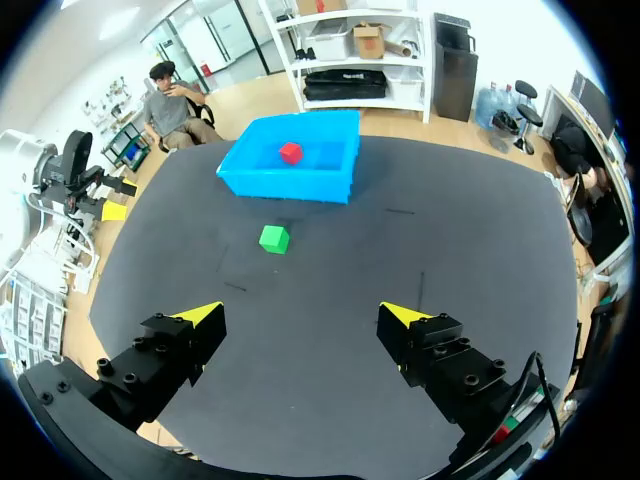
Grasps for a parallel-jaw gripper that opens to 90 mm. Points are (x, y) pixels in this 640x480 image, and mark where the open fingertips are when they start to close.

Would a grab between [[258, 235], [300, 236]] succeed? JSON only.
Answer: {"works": true}

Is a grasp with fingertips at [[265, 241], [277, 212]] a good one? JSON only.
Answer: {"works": false, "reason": "finger_hits_object"}

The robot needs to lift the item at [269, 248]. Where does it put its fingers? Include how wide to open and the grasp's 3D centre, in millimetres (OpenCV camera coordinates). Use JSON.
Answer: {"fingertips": [[277, 260], [286, 226]], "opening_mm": 56, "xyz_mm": [-38, 14, 310]}

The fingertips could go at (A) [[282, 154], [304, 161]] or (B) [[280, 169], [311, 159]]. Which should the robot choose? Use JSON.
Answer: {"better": "A", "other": "slips"}

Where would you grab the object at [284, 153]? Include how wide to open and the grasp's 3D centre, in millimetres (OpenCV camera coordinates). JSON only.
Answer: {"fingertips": [[278, 163], [307, 151]], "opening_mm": 61, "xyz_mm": [-31, -149, 397]}

